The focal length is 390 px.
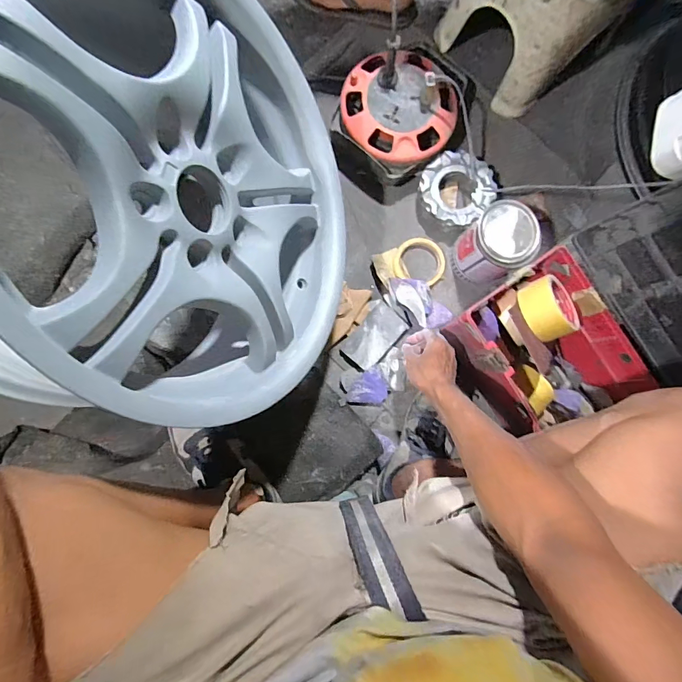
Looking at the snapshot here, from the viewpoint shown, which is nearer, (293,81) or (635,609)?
(635,609)

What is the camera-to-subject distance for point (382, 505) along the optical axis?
52.2 cm

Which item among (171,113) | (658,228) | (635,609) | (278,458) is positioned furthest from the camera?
(278,458)

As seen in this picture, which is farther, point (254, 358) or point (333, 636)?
point (254, 358)

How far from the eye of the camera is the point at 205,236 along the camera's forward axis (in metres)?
0.412

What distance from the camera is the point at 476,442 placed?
17.56 inches

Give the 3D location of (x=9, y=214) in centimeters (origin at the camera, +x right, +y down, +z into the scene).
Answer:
(-58.4, -22.4, 69.3)

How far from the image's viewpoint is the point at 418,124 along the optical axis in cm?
65.4

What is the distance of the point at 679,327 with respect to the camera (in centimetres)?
53.3

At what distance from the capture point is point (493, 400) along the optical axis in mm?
711

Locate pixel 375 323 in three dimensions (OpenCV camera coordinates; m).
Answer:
(0.061, -0.030, 0.692)

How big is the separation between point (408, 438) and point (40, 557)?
0.489m

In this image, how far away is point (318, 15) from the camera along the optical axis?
2.458ft

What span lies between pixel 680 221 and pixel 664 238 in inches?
1.18

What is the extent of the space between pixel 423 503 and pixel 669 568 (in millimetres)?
230

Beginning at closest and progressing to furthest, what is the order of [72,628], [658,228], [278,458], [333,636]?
[72,628]
[333,636]
[658,228]
[278,458]

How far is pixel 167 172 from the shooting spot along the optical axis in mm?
375

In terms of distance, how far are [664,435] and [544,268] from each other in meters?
0.344

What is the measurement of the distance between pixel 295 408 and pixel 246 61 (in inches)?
19.65

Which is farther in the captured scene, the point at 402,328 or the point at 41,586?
the point at 402,328

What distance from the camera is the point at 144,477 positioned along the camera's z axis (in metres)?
0.668

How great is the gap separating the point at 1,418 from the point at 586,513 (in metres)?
0.836

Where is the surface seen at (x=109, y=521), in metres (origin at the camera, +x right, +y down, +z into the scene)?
(-0.200, 0.156, 0.340)
